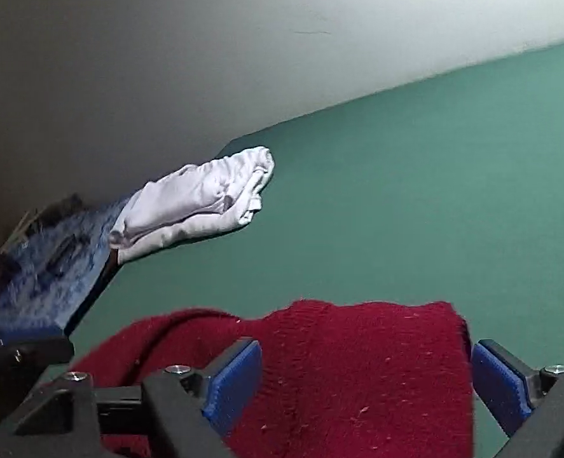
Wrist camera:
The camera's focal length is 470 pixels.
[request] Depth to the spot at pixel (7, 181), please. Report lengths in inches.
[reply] 53.1 inches
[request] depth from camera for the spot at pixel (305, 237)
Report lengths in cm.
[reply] 45.7 centimetres
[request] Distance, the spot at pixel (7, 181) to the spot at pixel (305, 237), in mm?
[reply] 1298 millimetres
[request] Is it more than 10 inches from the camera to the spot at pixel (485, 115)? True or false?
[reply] true
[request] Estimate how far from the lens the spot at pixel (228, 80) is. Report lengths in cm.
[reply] 81.5 centimetres
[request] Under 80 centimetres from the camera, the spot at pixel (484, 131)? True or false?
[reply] true
